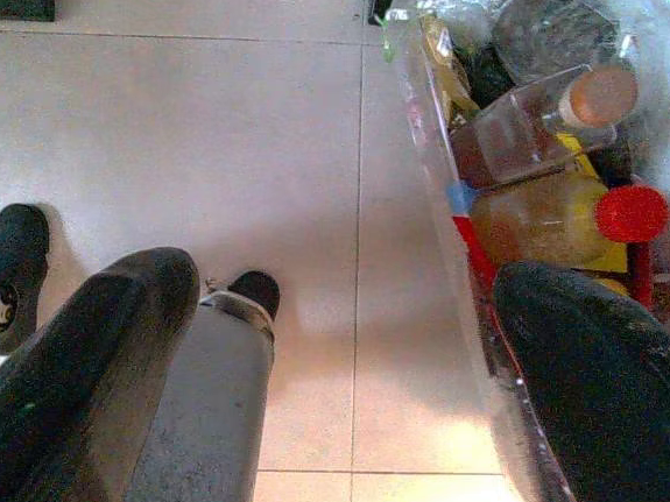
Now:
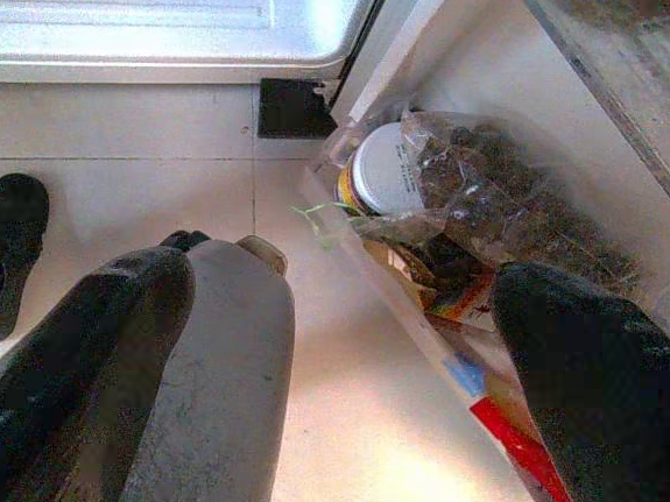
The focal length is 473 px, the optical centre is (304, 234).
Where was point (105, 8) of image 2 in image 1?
out of view
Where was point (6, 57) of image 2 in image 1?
out of view
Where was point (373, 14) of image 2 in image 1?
out of view
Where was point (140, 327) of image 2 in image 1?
on the gripper
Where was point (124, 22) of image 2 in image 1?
out of view
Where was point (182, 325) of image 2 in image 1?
on the gripper
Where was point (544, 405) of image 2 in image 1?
on the gripper
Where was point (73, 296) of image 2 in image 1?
on the gripper
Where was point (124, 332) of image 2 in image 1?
on the gripper
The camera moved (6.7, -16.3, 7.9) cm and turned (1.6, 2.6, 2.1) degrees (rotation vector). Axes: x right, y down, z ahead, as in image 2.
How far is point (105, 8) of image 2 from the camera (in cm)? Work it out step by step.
Same point in image 1: out of view, so can't triangulate
Depth by eye ≈ 45.4 cm
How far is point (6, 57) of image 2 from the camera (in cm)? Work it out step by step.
Same point in image 1: out of view, so can't triangulate
Depth by eye ≈ 47.2 cm
